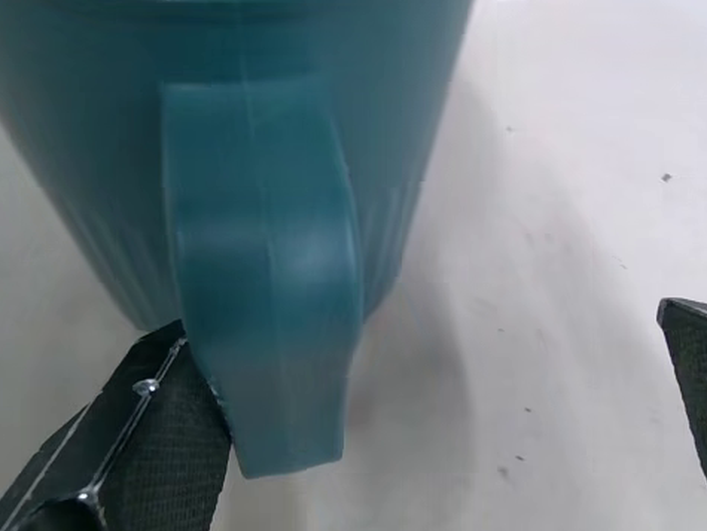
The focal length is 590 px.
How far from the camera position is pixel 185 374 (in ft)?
0.247

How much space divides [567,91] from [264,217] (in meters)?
0.164

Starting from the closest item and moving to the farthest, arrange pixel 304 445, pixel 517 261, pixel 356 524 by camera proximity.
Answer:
pixel 304 445 < pixel 356 524 < pixel 517 261

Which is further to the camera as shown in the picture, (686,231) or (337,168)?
(686,231)

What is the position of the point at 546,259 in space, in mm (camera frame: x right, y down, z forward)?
(52, -2, 154)

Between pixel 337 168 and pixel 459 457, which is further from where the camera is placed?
pixel 459 457

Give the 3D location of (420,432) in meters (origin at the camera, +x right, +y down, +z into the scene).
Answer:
(0.015, 0.036, 0.127)

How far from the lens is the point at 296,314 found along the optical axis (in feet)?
0.201

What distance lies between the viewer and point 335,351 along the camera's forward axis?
0.068m

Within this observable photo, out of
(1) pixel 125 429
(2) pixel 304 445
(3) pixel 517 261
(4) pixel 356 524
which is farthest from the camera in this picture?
(3) pixel 517 261

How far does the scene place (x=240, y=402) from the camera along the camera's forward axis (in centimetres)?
7.2

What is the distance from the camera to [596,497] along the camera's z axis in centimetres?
11.9

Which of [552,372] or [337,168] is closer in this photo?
[337,168]

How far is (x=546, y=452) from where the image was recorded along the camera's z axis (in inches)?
4.91

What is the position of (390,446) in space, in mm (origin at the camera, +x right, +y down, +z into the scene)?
(8, 39, 125)

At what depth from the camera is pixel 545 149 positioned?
6.90 inches

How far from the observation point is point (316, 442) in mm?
88

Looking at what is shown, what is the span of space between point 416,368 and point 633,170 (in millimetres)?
97

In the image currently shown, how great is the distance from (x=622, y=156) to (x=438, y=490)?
11.8 centimetres

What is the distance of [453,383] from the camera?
13.3 centimetres

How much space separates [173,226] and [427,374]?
0.088 meters

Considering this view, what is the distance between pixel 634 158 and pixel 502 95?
4.6 centimetres
